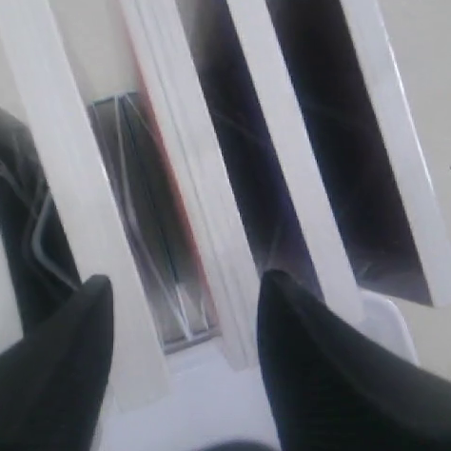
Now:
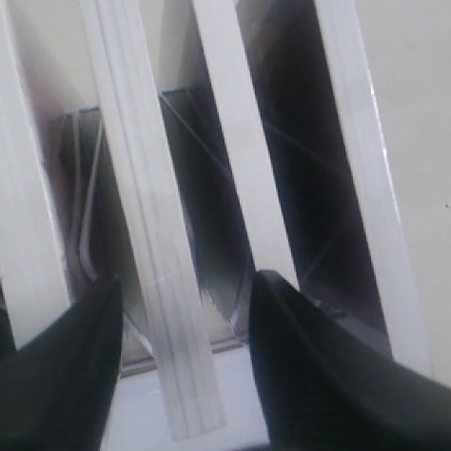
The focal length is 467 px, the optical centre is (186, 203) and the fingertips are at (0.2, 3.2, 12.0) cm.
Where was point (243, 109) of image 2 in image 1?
[279, 88]
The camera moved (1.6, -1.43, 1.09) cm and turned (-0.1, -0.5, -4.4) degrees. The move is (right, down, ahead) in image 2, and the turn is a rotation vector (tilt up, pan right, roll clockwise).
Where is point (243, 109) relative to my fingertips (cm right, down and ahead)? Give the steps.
Same point in image 1: (279, 88)
Lens distortion: small
Without the rotation = (279, 88) rotated by (0.1, 0.5, 4.4) degrees = (292, 95)
Disparity in x = 292 − 243 = 49 px
Pixels from centre = 292 − 186 = 106 px
Depth = (focal length × move right − pixels from centre × move ahead) / disparity = (467 × 1.6 − 106 × 1.09) / 49 = (747.2 − 115.54) / 49 = 631.66 / 49 = 12.9 cm
Right of the camera = (x − centre x) × depth / focal length = (243 − 186) × 12.9 / 467 = 1.6 cm
Down from the camera = (y − centre y) × depth / focal length = (109 − 203) × 12.9 / 467 = -2.6 cm
From the fingertips = (right, down, depth) − fingertips = (1.6, -2.6, 12.9) − (0.2, 3.2, 12.0) = (1.4, -5.8, 0.9) cm
Between the fingers? no
